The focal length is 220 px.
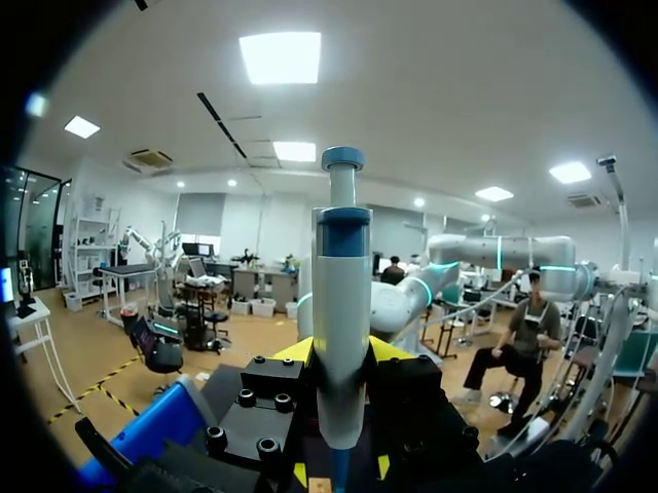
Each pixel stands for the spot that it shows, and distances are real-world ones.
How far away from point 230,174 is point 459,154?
12.528ft

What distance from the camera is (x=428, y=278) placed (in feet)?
1.921

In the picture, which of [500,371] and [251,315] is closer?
[500,371]

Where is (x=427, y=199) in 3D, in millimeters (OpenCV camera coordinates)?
(1946, -1284, 4485)

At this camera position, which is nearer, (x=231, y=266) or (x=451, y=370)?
(x=451, y=370)

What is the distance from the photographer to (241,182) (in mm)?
4128

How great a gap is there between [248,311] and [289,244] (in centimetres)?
213.7

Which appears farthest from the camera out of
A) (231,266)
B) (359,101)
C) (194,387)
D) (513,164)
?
(231,266)

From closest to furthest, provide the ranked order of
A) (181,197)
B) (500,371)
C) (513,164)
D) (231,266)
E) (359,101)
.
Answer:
(359,101) < (500,371) < (513,164) < (231,266) < (181,197)

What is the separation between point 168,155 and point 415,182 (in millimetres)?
4506

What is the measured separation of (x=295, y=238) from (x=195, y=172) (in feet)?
9.202

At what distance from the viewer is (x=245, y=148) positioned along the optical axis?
8.938ft

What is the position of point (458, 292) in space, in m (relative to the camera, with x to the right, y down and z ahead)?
(1.444, 0.427, 2.375)

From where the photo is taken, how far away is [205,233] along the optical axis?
16.272ft

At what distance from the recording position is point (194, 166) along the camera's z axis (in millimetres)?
3230

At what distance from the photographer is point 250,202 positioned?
16.767 feet

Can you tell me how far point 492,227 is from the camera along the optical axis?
387.3 cm

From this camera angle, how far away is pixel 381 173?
358.9 cm

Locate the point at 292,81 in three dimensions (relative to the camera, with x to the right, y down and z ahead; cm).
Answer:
(-39.0, -145.0, 133.6)

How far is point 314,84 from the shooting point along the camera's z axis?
4.758 ft

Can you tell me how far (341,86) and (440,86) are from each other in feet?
2.786

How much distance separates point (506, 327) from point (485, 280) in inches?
47.89
